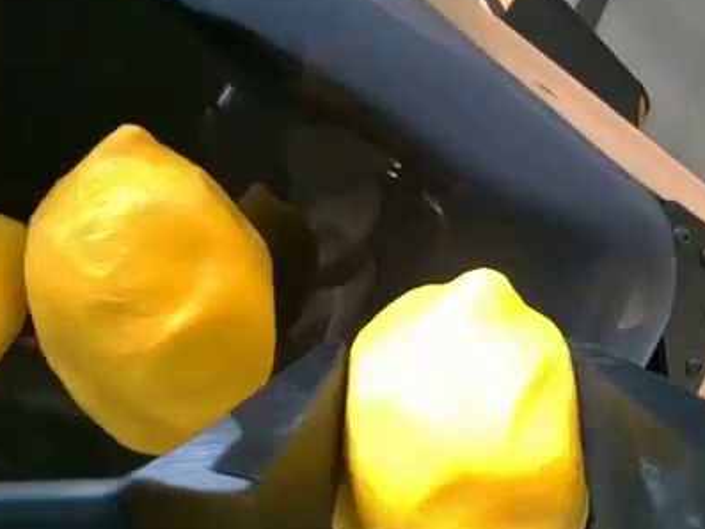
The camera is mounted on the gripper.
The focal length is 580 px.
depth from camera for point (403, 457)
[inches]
3.4 inches
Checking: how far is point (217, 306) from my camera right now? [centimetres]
12.8 centimetres
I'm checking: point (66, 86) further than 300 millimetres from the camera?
no
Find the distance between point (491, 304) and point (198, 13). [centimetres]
10.5 centimetres
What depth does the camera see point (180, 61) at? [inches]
6.1 inches
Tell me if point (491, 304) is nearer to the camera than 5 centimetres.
no
